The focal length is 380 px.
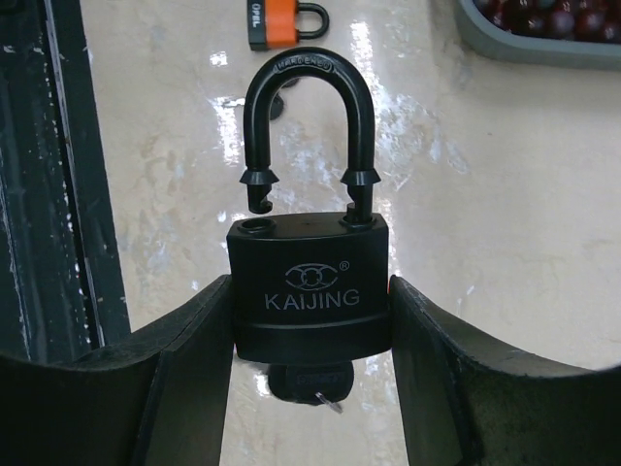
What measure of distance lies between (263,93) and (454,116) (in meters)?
0.268

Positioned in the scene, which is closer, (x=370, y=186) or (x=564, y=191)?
(x=370, y=186)

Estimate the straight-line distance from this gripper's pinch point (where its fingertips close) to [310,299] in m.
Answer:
0.025

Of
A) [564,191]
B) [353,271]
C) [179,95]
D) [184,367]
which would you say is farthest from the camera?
[179,95]

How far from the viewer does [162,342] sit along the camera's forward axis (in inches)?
3.28

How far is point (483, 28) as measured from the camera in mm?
275

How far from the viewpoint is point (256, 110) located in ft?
0.397

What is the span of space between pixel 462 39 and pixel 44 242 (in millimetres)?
436

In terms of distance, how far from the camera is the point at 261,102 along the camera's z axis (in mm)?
120

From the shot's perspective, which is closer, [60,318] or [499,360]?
[499,360]

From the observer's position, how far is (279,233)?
124 millimetres

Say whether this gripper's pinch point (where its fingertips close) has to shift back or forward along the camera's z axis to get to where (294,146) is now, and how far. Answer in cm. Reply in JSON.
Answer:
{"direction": "forward", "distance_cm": 20.2}

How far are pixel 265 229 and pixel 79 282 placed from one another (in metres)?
0.327

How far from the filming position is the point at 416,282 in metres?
0.346

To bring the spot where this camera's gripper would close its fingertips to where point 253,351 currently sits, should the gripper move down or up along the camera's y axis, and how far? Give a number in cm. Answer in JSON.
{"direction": "down", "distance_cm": 2.2}

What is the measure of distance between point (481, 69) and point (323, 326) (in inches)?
12.27

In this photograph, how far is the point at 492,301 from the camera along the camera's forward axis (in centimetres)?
34.1

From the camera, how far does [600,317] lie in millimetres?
335

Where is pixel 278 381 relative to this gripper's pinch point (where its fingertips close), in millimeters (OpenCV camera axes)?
(-14, 39, 3)

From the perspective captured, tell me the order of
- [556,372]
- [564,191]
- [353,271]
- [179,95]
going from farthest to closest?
1. [179,95]
2. [564,191]
3. [353,271]
4. [556,372]

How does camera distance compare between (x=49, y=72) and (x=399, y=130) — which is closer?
(x=399, y=130)

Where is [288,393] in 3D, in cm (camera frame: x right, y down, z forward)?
(-1.2, 6.2, 15.1)

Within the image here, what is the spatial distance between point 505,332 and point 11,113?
0.510 metres

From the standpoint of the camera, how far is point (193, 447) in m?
0.094

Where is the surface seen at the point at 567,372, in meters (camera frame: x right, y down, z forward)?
(0.041, 0.022, 0.062)

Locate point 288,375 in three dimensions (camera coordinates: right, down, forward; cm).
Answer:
(-1.1, 5.2, 14.4)

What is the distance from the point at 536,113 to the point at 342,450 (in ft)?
1.163
